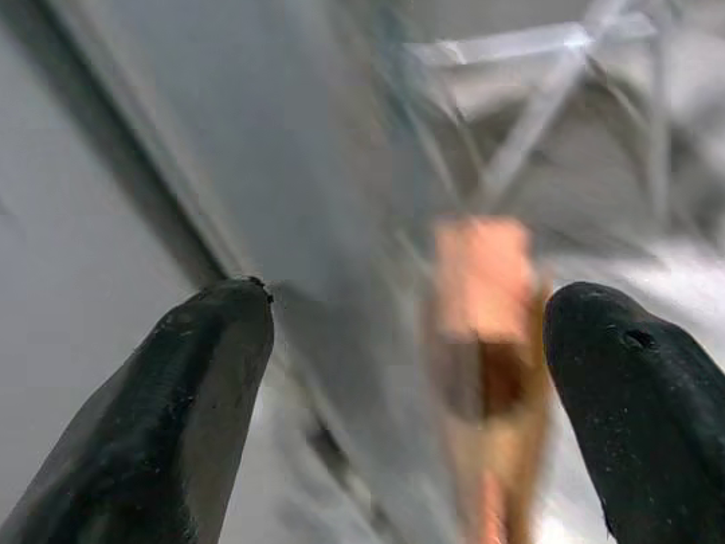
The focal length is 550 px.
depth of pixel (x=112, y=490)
5.6 cm

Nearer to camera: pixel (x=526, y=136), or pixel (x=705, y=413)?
pixel (x=705, y=413)

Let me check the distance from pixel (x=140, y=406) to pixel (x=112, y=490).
1.0 cm

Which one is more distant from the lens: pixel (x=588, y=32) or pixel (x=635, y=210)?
pixel (x=635, y=210)

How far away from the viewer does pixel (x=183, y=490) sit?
6.3 cm

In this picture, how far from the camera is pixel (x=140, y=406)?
6.3 cm

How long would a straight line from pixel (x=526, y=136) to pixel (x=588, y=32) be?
16.2 cm

